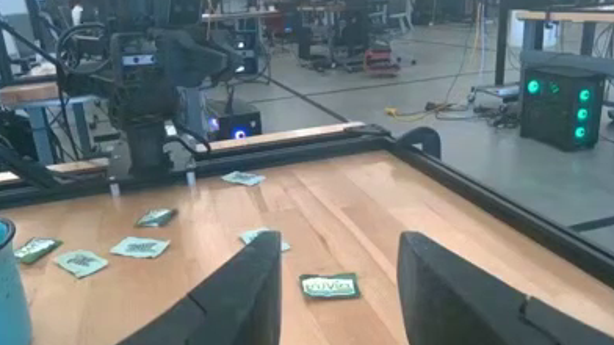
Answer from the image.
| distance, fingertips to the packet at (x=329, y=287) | 335 millimetres |
